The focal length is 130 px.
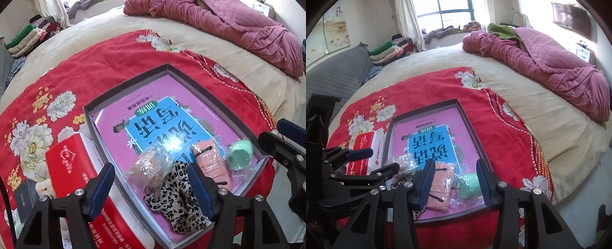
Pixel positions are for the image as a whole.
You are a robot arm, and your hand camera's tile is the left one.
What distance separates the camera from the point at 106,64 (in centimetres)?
38.9

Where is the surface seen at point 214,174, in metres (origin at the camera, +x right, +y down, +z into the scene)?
(0.091, 0.073, 0.173)

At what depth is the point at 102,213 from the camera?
109mm

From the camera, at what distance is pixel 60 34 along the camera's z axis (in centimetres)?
91.0

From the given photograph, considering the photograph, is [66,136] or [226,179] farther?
[66,136]

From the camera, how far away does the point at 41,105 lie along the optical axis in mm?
331

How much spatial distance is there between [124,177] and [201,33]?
2.241 ft

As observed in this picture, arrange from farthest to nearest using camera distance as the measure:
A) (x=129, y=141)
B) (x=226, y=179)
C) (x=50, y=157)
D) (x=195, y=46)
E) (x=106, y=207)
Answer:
(x=195, y=46) > (x=129, y=141) > (x=226, y=179) > (x=50, y=157) > (x=106, y=207)

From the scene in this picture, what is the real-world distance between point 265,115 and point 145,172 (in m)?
0.308

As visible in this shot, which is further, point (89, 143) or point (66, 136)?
point (66, 136)

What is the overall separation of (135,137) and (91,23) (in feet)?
4.040

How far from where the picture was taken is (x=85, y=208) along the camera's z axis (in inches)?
2.41

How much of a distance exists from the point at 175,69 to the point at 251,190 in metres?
0.302

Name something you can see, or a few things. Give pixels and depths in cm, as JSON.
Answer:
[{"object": "box", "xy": [131, 82], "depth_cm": 29.1}]

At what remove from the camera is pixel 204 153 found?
193 millimetres

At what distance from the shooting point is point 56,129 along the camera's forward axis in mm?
271

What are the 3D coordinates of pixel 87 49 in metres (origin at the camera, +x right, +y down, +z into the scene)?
(-0.285, -0.332, 0.467)

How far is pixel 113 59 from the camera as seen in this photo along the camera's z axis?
38.6cm
